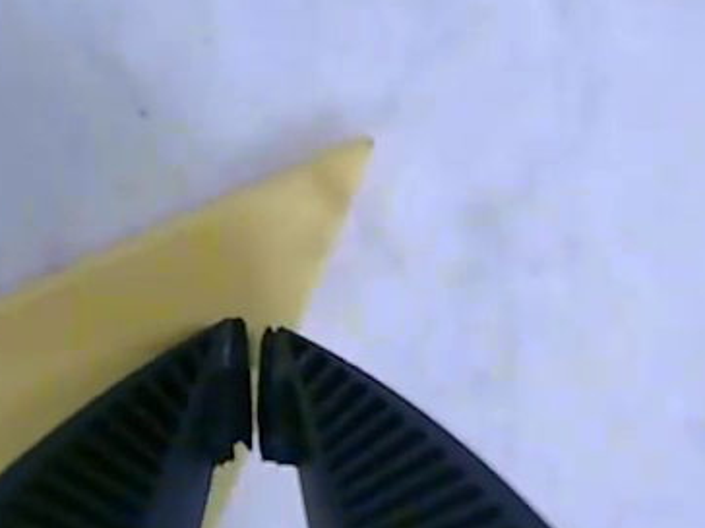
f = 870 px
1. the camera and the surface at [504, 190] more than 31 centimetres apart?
No
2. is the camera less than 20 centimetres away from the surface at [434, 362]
Yes
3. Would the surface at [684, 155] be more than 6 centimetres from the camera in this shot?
Yes
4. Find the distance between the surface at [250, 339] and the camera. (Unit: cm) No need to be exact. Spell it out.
Fourteen centimetres
